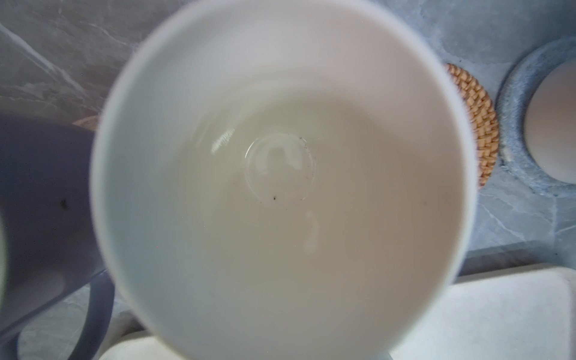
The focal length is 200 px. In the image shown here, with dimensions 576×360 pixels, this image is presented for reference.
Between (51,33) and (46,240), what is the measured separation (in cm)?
15.6

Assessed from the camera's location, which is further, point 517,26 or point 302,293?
point 517,26

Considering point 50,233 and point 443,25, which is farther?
point 443,25

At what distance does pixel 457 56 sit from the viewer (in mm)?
149

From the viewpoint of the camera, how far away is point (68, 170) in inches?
3.17

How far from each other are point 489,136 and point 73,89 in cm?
30.2

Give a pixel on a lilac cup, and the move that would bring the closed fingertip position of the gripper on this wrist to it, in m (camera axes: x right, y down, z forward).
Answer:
(46, 187), offset (-0.082, -0.047, -0.023)

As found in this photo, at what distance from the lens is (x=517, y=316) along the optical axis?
0.163 meters

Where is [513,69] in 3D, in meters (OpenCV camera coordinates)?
(0.173, -0.074, 0.150)

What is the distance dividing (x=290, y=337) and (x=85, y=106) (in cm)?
19.0

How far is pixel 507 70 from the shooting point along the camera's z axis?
0.496 feet

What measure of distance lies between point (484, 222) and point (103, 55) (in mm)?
308

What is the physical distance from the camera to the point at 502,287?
0.161m

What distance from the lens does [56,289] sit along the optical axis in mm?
77

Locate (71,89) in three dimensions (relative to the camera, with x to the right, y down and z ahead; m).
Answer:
(-0.149, -0.058, 0.143)

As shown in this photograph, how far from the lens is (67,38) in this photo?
0.462 feet

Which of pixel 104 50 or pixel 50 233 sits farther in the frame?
pixel 104 50

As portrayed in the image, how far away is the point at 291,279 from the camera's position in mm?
75
